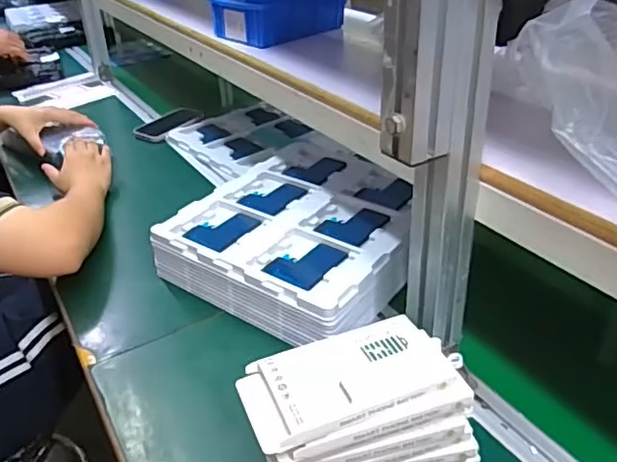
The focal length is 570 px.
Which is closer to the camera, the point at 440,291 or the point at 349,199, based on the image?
the point at 440,291

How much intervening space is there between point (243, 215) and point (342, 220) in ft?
0.43

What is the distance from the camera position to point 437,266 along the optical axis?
53.3cm

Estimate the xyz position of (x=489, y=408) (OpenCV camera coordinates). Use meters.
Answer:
(0.174, 0.170, 0.572)

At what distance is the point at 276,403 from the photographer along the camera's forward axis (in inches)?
16.72

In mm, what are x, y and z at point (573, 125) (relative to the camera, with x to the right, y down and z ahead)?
(185, -75, 410)

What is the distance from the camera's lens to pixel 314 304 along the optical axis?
1.941 feet

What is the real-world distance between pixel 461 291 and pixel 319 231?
0.694 feet

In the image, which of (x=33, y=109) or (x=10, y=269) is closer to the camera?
(x=10, y=269)

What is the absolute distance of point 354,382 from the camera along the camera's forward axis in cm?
43.9

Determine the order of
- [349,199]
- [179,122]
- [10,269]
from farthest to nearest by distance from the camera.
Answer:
[179,122], [349,199], [10,269]

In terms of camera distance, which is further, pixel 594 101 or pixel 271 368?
pixel 271 368

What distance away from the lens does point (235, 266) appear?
0.65 meters

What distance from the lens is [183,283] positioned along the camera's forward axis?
720mm

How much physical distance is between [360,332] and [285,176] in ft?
1.31

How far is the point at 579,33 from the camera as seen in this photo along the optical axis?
368mm

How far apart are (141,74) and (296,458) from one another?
1523 millimetres

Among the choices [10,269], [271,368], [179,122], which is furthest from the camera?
[179,122]

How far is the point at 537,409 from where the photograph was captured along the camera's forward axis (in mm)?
593

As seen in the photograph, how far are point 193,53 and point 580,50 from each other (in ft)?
2.30

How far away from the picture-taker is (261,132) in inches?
43.60

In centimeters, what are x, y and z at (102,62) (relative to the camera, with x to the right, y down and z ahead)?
(-52.0, -42.5, 140.1)

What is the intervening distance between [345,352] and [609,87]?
0.27 m
